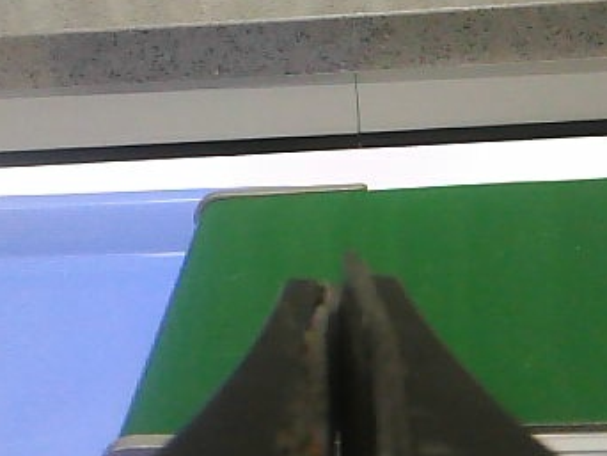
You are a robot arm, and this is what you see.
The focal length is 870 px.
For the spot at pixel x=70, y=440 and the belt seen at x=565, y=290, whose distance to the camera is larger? spot at pixel x=70, y=440
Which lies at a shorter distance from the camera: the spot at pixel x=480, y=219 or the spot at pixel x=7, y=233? spot at pixel x=480, y=219
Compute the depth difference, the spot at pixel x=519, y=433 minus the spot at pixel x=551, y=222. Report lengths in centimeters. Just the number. -28.6
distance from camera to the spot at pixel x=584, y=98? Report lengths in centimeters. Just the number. 57.6
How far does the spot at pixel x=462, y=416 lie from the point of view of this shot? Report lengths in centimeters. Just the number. 7.9
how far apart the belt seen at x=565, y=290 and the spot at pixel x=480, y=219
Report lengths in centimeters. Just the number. 5.7
